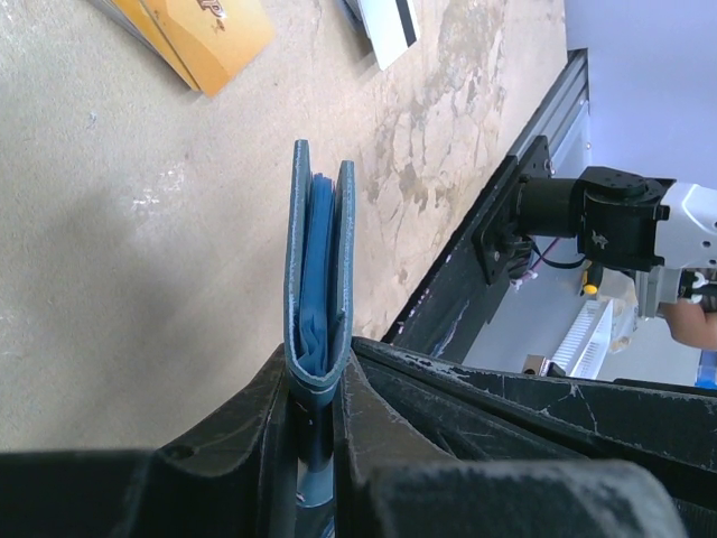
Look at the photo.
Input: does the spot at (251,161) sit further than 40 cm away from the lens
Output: No.
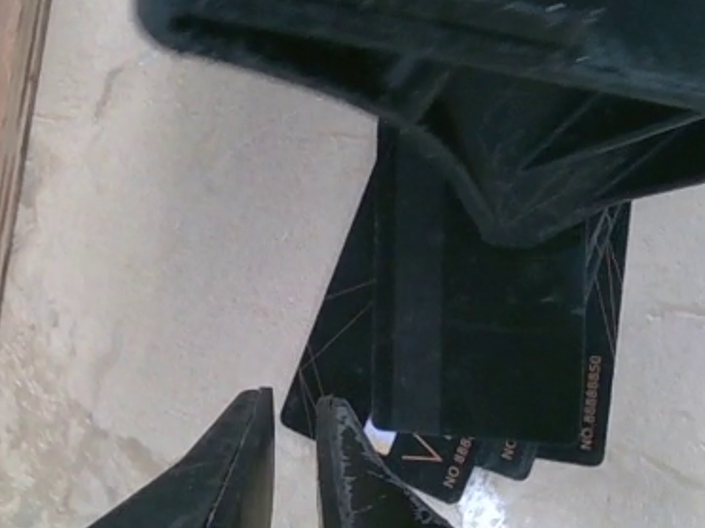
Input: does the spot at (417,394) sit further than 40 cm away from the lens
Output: No.
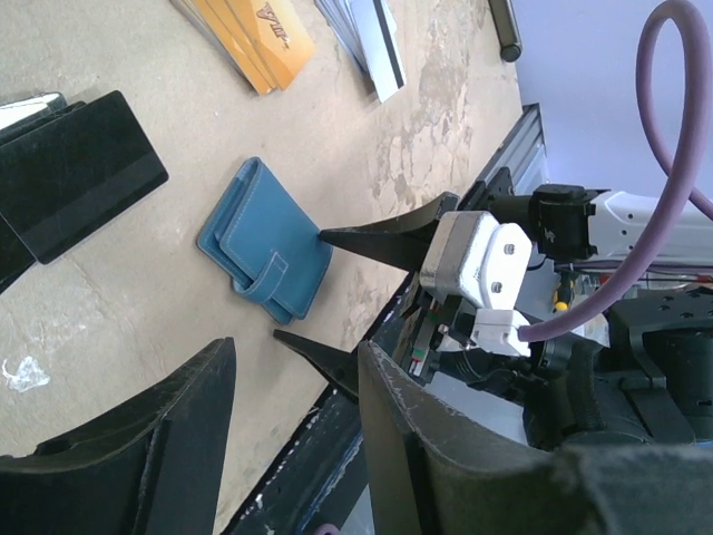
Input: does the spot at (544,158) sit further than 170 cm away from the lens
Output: No.
